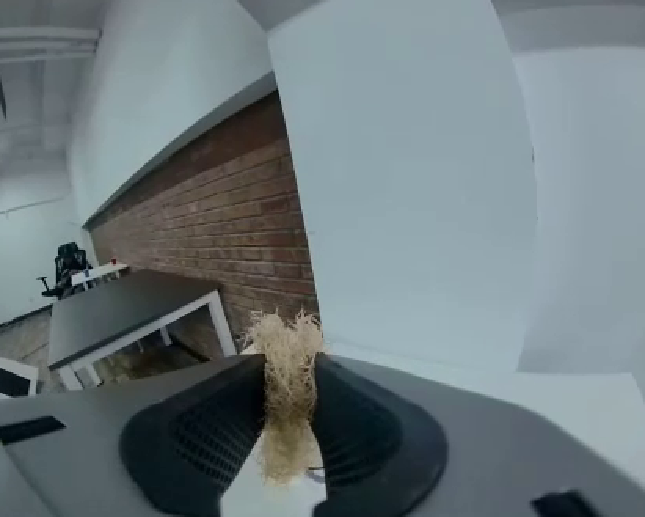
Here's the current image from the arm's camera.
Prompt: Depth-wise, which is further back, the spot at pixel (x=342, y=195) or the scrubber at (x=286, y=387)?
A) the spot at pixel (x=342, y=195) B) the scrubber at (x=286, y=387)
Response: A

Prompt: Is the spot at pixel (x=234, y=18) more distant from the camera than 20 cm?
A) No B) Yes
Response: B

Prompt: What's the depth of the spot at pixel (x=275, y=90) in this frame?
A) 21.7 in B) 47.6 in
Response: A

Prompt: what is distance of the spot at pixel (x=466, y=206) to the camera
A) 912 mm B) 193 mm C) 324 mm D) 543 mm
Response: C

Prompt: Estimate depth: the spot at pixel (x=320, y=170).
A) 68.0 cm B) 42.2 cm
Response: B

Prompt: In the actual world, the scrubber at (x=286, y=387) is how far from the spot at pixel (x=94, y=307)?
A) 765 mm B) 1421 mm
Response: B

